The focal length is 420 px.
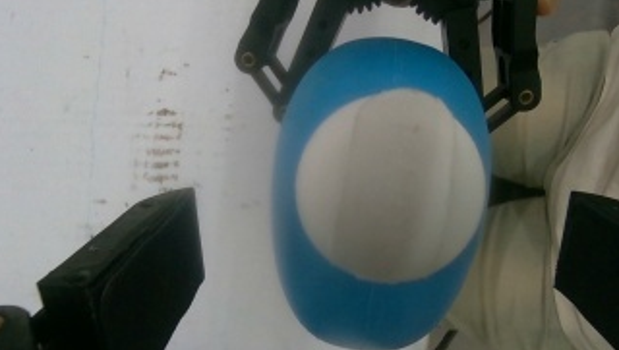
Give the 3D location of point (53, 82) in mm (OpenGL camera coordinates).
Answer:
(-224, 81, -380)

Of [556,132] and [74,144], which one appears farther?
[556,132]

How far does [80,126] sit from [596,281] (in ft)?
1.308

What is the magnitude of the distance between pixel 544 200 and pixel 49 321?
54.1 cm

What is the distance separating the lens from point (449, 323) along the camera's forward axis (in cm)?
48.2

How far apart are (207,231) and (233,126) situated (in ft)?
0.303

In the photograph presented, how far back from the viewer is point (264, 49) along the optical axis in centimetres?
15.8

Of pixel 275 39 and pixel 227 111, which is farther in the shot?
pixel 227 111

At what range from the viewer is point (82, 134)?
1.237 ft

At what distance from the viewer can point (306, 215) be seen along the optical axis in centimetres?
9.4

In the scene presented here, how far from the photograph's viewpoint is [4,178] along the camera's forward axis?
0.384 metres

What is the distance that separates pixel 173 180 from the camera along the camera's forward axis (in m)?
0.369

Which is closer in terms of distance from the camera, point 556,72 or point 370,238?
point 370,238

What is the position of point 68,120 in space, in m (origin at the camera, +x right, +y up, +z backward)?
(-0.210, 0.047, -0.378)

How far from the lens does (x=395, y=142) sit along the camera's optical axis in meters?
0.087

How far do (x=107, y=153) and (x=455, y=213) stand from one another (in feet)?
1.158

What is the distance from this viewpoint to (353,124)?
8.8 centimetres

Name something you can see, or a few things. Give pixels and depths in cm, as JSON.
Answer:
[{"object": "bottle", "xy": [382, 188], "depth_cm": 8.9}]
